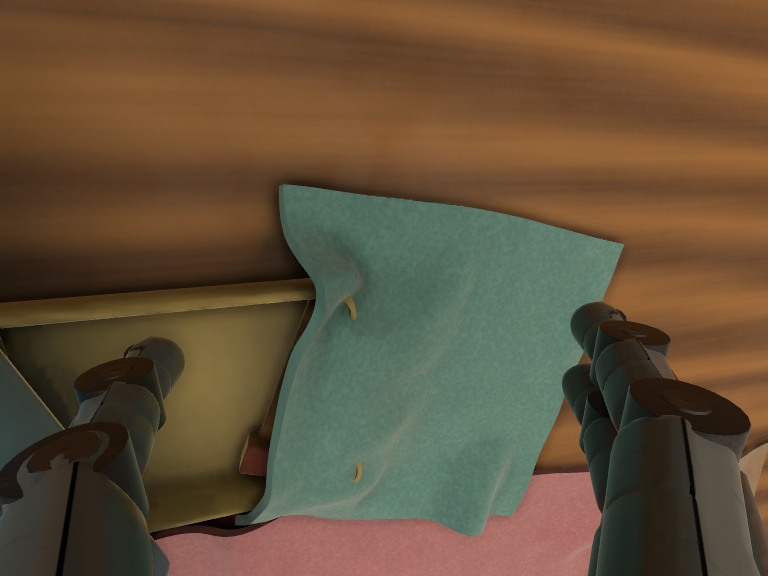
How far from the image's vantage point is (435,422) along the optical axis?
0.22m

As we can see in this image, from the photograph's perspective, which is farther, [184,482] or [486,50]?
[184,482]

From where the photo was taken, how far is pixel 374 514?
8.75 inches

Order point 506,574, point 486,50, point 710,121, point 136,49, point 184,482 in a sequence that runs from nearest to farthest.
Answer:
point 136,49
point 486,50
point 184,482
point 710,121
point 506,574

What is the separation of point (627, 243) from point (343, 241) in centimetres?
17.6

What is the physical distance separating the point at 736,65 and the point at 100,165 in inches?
12.86

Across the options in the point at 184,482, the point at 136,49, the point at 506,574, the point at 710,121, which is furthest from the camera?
the point at 506,574

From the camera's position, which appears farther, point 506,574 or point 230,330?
point 506,574

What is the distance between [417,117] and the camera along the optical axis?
0.17 metres

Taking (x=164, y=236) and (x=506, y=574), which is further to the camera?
(x=506, y=574)

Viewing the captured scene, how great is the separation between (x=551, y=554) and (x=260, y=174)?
34.5 cm

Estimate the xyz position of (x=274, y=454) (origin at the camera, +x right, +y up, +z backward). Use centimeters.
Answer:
(-4.7, -7.1, -15.6)

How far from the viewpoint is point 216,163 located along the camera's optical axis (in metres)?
0.15

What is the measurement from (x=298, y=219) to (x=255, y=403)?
10.1 centimetres

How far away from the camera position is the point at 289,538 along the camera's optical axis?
22.0 cm

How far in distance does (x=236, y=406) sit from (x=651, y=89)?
27.7 cm

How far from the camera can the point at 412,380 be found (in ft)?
0.64

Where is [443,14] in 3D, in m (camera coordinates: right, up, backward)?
(0.026, 0.120, -0.160)

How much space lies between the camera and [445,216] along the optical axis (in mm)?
182

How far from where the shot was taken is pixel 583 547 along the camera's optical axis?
11.38 inches

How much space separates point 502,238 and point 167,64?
16.8 centimetres

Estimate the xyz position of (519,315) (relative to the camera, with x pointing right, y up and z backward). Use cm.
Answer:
(7.9, -1.6, -21.3)

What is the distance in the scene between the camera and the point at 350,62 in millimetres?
156
